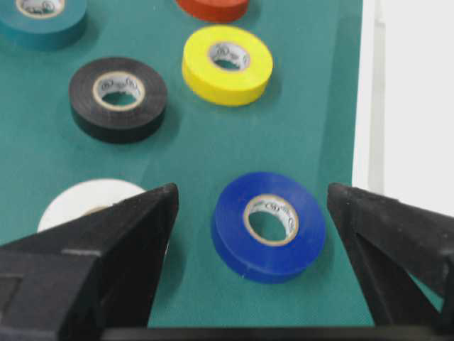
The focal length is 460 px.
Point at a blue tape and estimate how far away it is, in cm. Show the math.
Location: (230, 227)
Edge pixels: (229, 184), (304, 269)
Size in the image = √((304 - 229)² + (269 - 184)²) = 113 px
Actual size ≈ 7.4 cm
Distance = focal length · actual size / size in the image = 460 · 7.4 / 113 = 30.1 cm
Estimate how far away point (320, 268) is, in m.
0.309
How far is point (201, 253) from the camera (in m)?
0.298
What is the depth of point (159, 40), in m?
0.398
